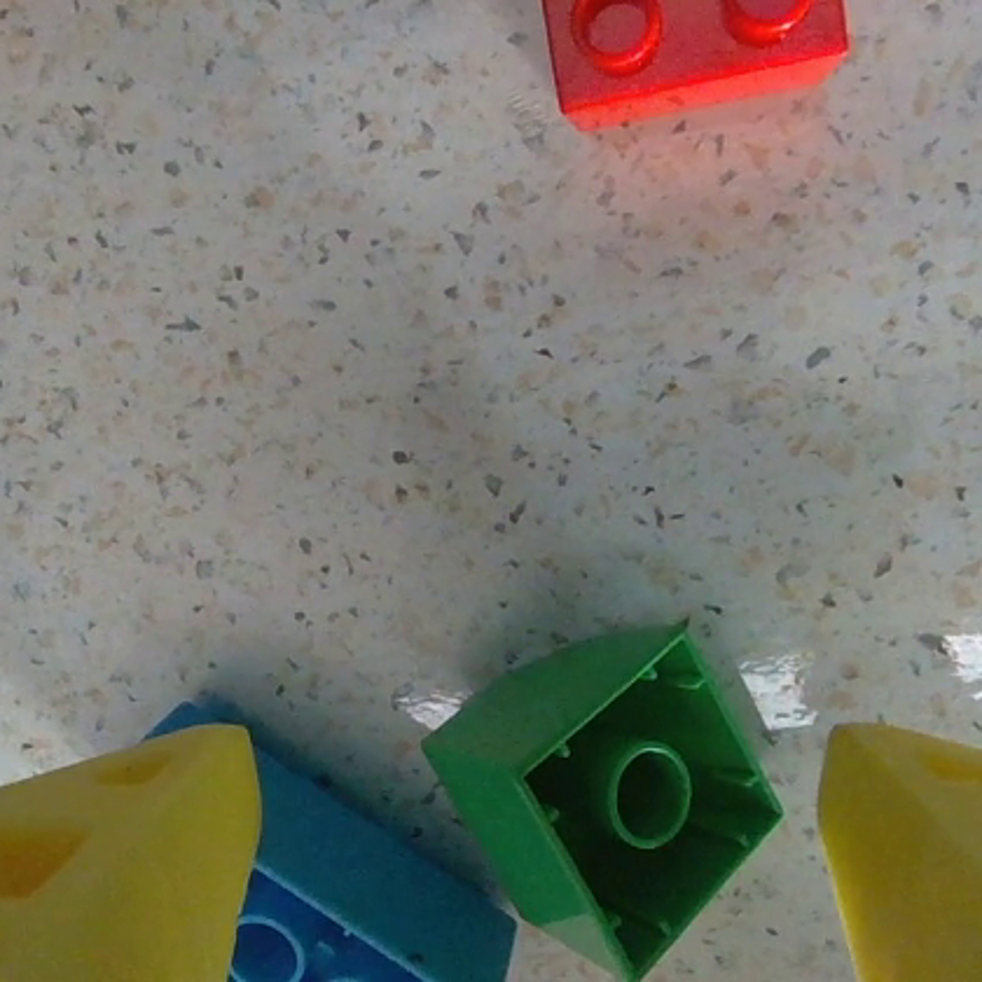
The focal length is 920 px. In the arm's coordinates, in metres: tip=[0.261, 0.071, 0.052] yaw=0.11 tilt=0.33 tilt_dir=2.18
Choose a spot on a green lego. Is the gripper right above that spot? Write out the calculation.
Green lego: pixel (599, 770)
Spot straight below the gripper: (579, 625)
Gap right in the picture ~ 0.005 m
Gap up in the picture ~ -0.013 m
Picture right, in the arm's axes = (cos(yaw), sin(yaw)) = (cos(0.11), sin(0.11)) = (0.994, 0.110)
Picture up, in the arm's axes = (-sin(yaw), cos(yaw)) = (-0.110, 0.994)
Move = gap right * picture right + gap up * picture up = 0.005 * (0.994, 0.110) + (-0.013) * (-0.110, 0.994) = (0.006, -0.012) m
New position = tip + move = (0.261, 0.071) + (0.006, -0.012) = (0.267, 0.059) m
Length of the move = sqrt(0.006**2 + (-0.012)**2) = 0.013 m
Lined up (within 0.02 m)? 0.013 < 0.02, so yes
